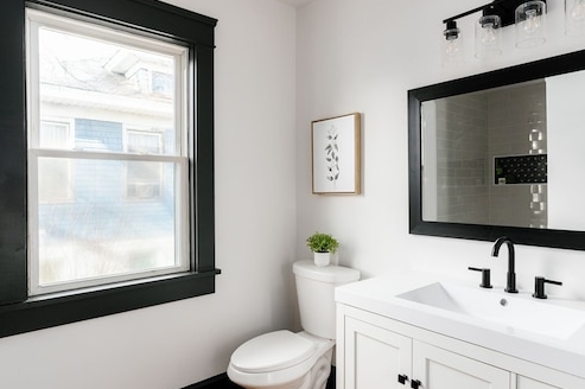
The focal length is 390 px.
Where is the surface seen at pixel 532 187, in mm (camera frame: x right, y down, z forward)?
(976, -27, 1549)

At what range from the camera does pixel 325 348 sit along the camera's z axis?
2.13 meters

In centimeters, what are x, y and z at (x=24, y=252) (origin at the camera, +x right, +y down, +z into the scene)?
(-114, 24, 169)

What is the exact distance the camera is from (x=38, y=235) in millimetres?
1794

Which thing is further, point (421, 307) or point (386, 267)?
point (386, 267)

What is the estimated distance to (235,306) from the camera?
2.38m

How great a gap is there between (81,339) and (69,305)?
184 mm

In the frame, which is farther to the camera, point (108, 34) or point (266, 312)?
point (266, 312)

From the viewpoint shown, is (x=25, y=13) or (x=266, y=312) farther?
(x=266, y=312)

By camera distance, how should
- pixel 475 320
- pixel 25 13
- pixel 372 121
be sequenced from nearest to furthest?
pixel 475 320, pixel 25 13, pixel 372 121

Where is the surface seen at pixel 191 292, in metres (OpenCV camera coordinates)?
(-0.56, 0.54, 2.18)

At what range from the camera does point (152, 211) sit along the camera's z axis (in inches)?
83.9

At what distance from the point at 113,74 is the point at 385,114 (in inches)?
56.4

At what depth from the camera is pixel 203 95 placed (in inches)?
87.3

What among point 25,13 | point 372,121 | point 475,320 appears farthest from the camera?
point 372,121

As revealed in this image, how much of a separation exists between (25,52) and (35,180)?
21.9 inches

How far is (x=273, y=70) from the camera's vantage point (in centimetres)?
257

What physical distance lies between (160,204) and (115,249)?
325 mm

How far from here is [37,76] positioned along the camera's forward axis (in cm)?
178

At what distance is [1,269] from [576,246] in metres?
2.27

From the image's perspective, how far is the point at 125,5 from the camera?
6.38 feet

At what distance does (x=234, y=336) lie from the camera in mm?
2374

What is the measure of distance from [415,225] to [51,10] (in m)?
1.98
